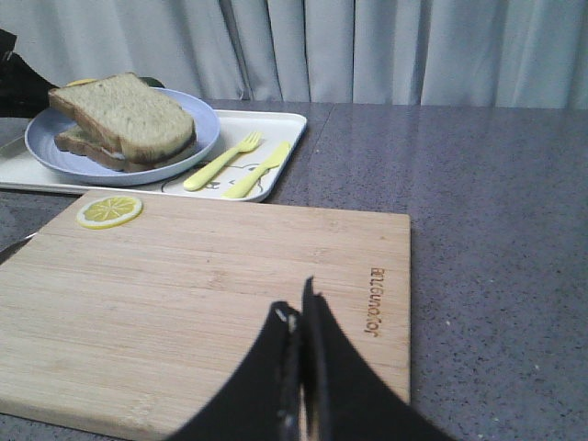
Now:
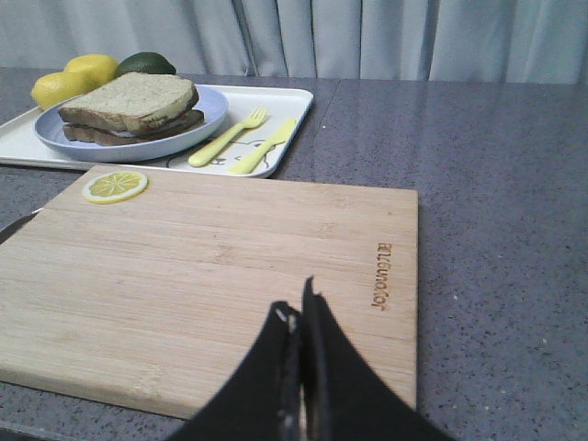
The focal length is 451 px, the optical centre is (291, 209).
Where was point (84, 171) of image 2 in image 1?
[79, 195]
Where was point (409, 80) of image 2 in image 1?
[401, 104]
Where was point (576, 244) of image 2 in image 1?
[567, 269]
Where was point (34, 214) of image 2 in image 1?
[27, 239]
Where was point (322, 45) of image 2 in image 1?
[315, 70]
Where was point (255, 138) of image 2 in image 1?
[250, 162]
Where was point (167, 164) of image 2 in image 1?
[162, 188]
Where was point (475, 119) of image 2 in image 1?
[466, 144]
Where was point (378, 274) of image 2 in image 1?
[370, 299]
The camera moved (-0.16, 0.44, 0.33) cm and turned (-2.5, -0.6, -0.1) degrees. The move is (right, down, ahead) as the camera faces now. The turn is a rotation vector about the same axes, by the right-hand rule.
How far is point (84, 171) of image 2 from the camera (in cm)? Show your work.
Same point in image 1: (79, 195)
Lens distortion: small
Without the rotation = (79, 195) rotated by (2.5, 0.6, 0.1) degrees = (84, 175)
Disparity in y = 175 - 171 = 4 px, too small to triangulate
Depth ≈ 49.5 cm
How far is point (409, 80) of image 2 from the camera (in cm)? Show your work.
Same point in image 1: (401, 104)
Lens distortion: small
Without the rotation = (401, 104) rotated by (2.5, 0.6, 0.1) degrees = (407, 83)
Disparity in y = 83 - 80 = 3 px, too small to triangulate
Depth ≈ 71.9 cm
